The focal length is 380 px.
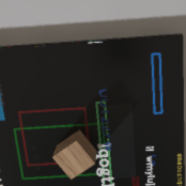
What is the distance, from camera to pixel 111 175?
0.362m

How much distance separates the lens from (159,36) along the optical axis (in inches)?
12.83

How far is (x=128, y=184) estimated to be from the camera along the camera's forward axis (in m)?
0.363

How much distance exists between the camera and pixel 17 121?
0.354 meters
